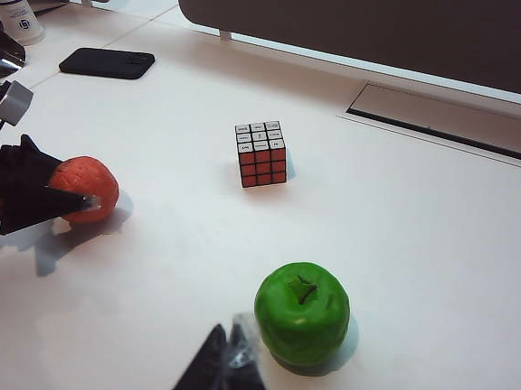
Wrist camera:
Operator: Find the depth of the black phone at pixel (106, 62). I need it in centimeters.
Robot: 76.3 centimeters
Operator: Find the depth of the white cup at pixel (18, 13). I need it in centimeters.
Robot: 81.8 centimeters
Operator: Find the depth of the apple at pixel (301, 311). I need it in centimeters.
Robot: 32.5 centimeters
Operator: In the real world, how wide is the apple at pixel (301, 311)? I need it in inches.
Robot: 2.9 inches
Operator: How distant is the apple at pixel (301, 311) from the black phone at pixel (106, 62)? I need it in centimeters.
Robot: 62.9 centimeters
